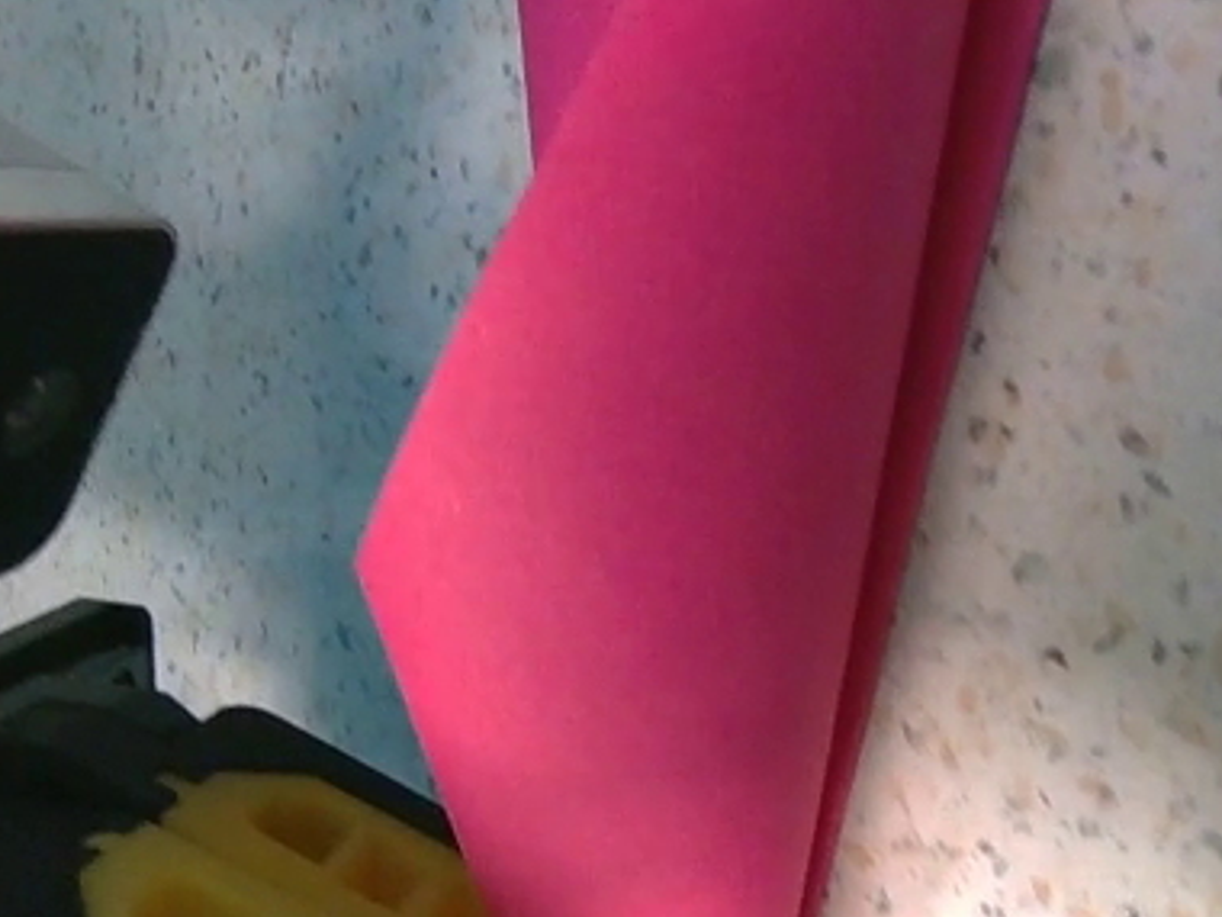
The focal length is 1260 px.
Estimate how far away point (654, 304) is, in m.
0.105
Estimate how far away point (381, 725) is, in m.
0.192
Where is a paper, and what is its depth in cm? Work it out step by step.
Location: (635, 548)
Opposite edges: (421, 412), (907, 536)
Size in the image = √((907 − 421)² + (536 − 412)²) = 502 px
Physical size ≈ 4.6 cm
Distance = focal length × physical size ÷ size in the image = 1260 × 4.6 ÷ 502 = 11.5 cm
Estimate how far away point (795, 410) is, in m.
0.108
